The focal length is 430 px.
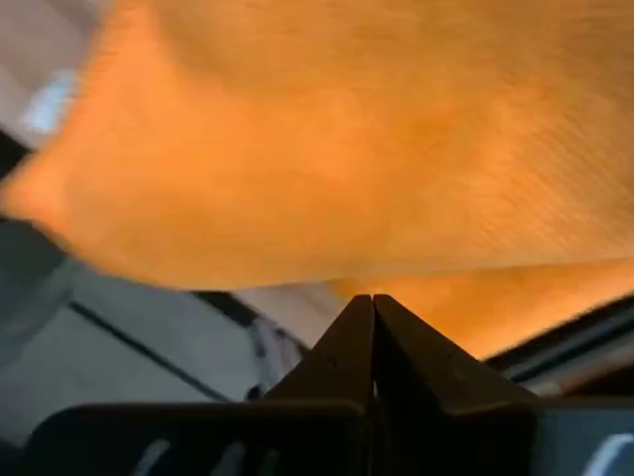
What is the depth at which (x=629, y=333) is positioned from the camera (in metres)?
0.202

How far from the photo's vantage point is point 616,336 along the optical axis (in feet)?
0.670

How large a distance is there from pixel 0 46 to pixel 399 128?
0.648 ft

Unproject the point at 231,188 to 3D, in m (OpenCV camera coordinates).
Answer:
(-0.031, -0.018, 0.160)

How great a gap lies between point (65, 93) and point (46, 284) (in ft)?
1.547

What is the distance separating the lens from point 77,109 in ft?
0.513

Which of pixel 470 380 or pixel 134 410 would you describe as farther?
pixel 470 380

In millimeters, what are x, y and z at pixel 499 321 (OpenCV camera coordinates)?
(84, 38, 192)

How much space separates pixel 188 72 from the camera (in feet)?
0.495

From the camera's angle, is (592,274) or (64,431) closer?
(64,431)

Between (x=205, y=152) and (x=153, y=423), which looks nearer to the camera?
(x=153, y=423)

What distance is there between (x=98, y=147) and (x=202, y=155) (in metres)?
0.038

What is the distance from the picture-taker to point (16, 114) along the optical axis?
0.228 meters

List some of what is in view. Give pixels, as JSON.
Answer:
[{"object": "orange cloth", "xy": [407, 132]}]

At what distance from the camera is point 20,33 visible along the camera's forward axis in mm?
203

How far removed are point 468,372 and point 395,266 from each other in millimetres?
99

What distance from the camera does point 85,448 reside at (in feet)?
0.119

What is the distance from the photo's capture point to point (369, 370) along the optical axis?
0.221ft
